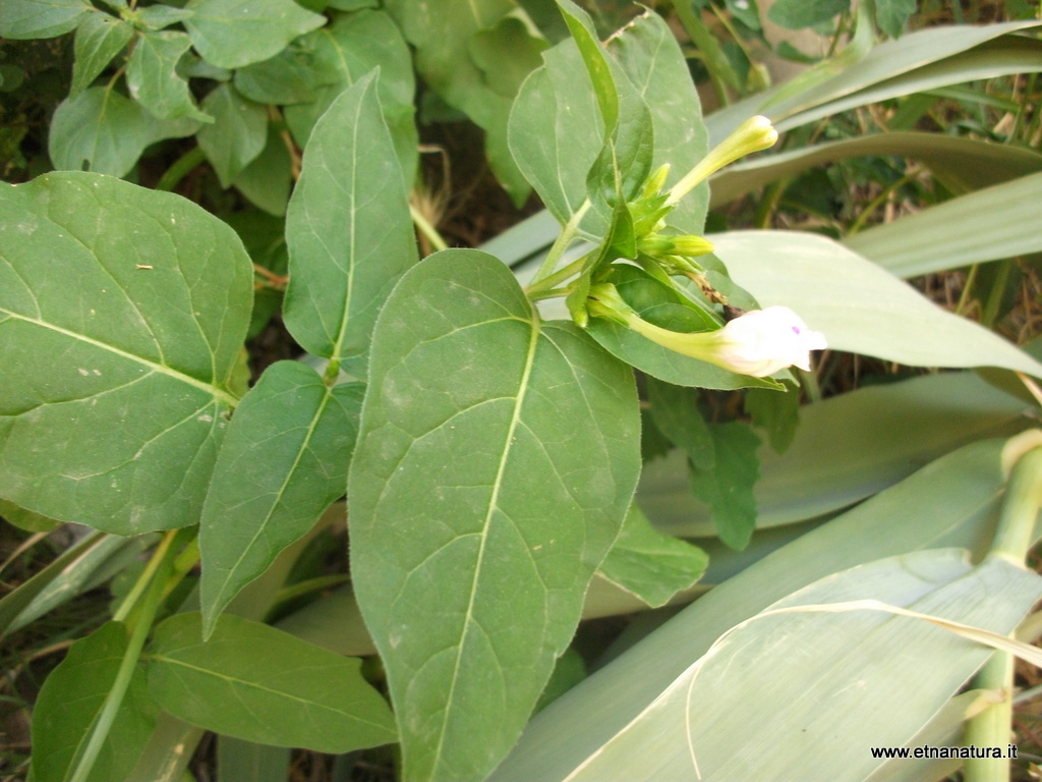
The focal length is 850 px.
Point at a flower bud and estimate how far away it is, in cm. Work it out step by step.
Position in the image: (728, 154)
Edge pixels: (666, 200), (770, 123)
Size in the image = sqrt((770 - 666)^2 + (200 - 123)^2) = 129 px
Actual size ≈ 2.5 cm
Depth = focal length * actual size / size in the image = 850 * 2.5 / 129 = 16.5 cm
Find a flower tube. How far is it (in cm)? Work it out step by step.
Position in the image: (728, 343)
Edge pixels: (590, 312), (821, 349)
Size in the image = sqrt((821 - 590)^2 + (349 - 312)^2) = 234 px
Actual size ≈ 3.8 cm
Depth = focal length * actual size / size in the image = 850 * 3.8 / 234 = 13.8 cm
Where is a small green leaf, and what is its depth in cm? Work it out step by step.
Position in the image: (346, 229)
Edge pixels: (334, 358), (366, 75)
Size in the image = sqrt((366 - 334)^2 + (358 - 75)^2) = 285 px
Actual size ≈ 6.3 cm
Depth = focal length * actual size / size in the image = 850 * 6.3 / 285 = 18.8 cm
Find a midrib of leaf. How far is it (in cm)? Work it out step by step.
Position in the image: (487, 522)
Edge pixels: (435, 767), (537, 316)
Size in the image = sqrt((537 - 435)^2 + (767 - 316)^2) = 462 px
Actual size ≈ 8.5 cm
Depth = focal length * actual size / size in the image = 850 * 8.5 / 462 = 15.6 cm
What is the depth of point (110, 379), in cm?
16.1
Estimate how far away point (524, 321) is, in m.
0.169
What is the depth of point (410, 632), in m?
0.138
